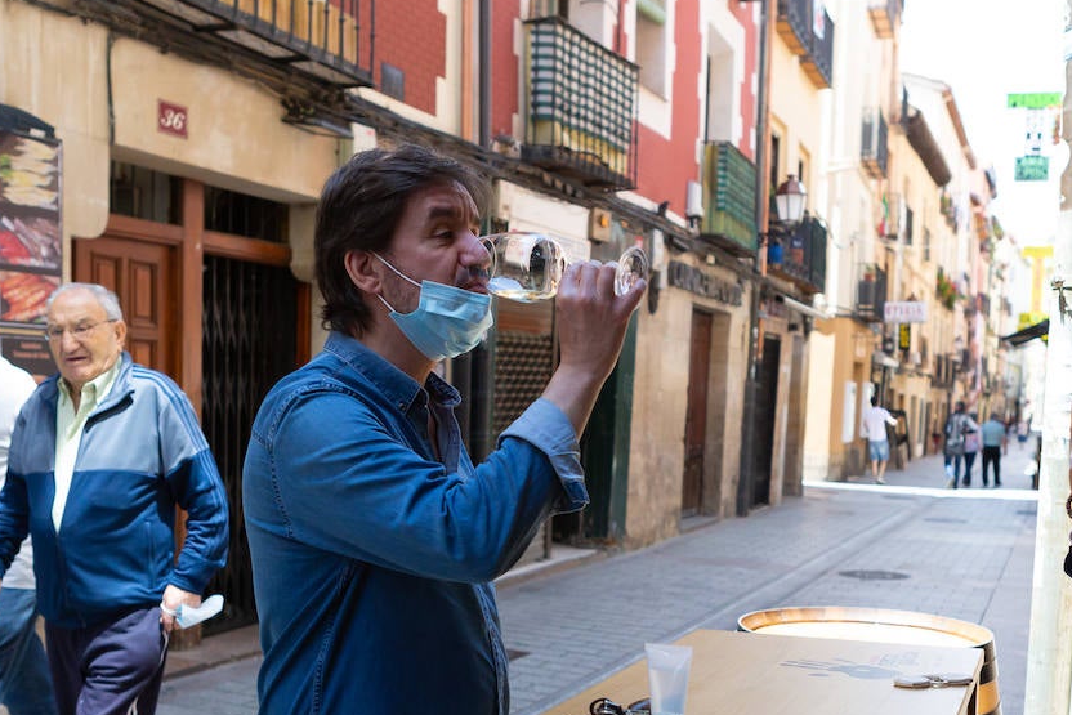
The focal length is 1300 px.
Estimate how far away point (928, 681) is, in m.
2.369
